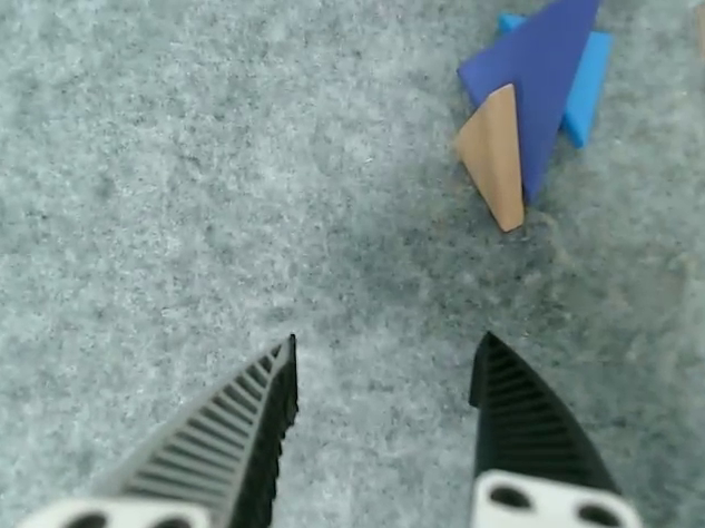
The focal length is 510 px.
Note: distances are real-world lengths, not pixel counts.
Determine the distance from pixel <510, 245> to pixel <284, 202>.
3 in.
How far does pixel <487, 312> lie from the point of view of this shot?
6 in.
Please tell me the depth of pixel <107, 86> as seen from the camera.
6 in.
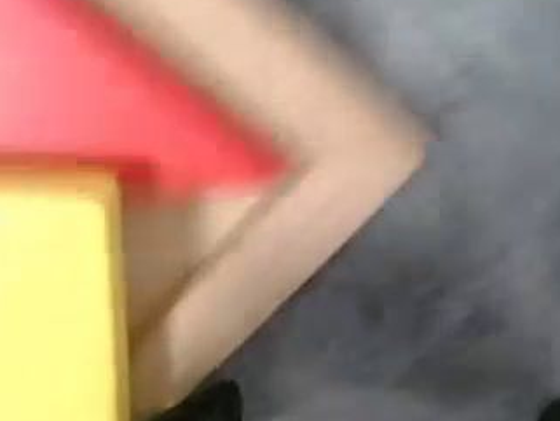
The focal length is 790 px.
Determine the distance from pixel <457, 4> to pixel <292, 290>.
2 in.
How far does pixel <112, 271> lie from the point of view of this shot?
4 in.
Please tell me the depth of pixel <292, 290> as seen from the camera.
5 in.
